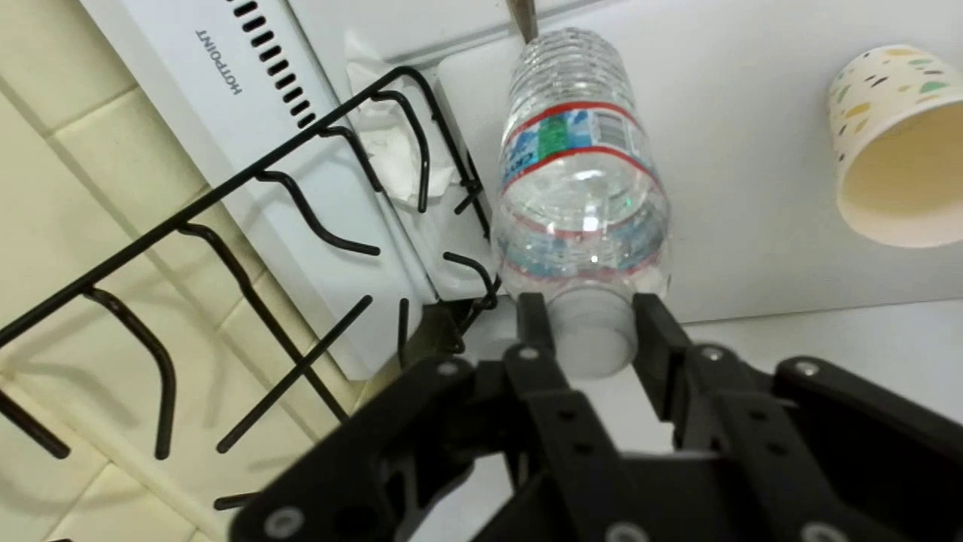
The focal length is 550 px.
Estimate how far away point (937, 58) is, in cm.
31.1
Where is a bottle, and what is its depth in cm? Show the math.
Pixel: (579, 173)
Endpoints: (500, 187), (665, 193)
Span in the image = √((665 - 500)² + (193 - 187)²) = 165 px
True span ≈ 5.6 cm
Depth = focal length · true span / span in the image = 550 · 5.6 / 165 = 18.7 cm
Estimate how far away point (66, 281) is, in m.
0.323
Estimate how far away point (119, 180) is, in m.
0.372
